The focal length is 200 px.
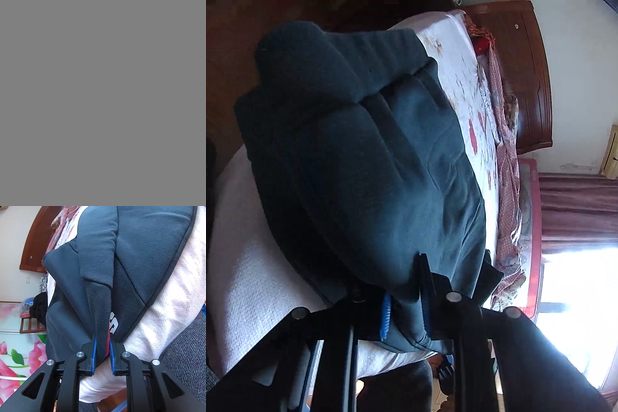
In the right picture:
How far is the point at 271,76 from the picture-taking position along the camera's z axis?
60 millimetres

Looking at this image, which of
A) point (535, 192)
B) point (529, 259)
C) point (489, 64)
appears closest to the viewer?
point (489, 64)

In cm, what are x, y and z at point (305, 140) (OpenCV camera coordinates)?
(-4.5, -2.8, 7.1)

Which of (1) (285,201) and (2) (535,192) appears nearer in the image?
(1) (285,201)

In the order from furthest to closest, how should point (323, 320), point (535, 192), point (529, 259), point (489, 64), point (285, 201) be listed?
point (535, 192)
point (529, 259)
point (489, 64)
point (285, 201)
point (323, 320)

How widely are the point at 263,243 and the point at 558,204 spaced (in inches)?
111.06

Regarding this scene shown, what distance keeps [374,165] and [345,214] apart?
26 mm

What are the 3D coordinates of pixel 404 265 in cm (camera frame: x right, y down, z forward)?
(-0.4, 3.2, 10.3)

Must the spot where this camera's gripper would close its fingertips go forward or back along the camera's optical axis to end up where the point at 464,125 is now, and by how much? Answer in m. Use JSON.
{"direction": "forward", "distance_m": 0.276}

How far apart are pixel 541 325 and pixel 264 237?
2606mm

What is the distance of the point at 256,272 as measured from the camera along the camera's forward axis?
0.068 meters

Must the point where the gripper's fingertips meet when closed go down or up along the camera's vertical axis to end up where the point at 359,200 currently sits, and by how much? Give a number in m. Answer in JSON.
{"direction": "up", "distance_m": 0.042}

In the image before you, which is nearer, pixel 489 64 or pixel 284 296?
pixel 284 296

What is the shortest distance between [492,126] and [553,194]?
1.896 meters

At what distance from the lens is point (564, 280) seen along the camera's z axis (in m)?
1.709

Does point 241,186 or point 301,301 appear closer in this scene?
point 241,186

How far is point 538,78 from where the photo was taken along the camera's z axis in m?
1.255

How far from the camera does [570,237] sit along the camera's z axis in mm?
1734

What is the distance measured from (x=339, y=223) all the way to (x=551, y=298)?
2585 millimetres

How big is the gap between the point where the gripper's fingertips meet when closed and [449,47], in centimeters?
51.5

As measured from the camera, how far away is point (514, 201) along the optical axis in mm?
1103

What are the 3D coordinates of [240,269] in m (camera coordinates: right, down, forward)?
(-0.079, 0.029, 0.061)

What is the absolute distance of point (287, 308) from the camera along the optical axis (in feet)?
0.261

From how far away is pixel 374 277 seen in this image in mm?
92

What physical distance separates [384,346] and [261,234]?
152 millimetres

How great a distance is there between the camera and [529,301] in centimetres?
128.3

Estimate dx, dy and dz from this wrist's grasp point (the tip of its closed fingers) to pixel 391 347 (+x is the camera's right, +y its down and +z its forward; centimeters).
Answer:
(-1.3, 9.8, 2.4)
